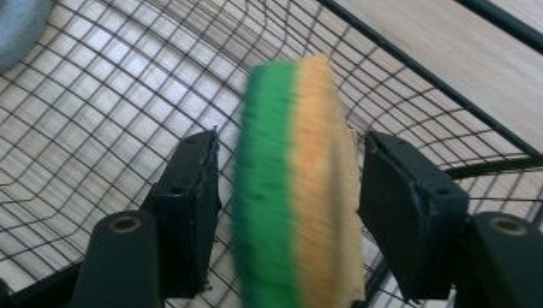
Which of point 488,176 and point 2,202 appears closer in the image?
point 2,202

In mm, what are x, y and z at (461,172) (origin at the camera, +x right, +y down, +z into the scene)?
(86, 8, 172)

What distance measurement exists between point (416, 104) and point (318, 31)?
2.65 inches

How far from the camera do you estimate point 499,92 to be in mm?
216

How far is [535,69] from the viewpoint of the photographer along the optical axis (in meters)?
0.220

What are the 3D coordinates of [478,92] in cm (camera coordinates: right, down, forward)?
(11.8, -3.5, 21.5)

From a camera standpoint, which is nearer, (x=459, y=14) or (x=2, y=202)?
(x=2, y=202)

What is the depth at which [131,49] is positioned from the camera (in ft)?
0.647

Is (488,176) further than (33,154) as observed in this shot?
Yes

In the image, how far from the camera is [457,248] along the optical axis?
0.074 m

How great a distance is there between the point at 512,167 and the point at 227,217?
12.6 cm

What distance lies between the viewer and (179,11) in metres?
0.203

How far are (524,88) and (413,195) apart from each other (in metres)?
0.189

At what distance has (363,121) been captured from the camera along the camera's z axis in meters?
0.204

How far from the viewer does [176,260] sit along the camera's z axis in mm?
75

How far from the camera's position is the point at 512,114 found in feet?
0.703

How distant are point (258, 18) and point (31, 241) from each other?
16.4 cm
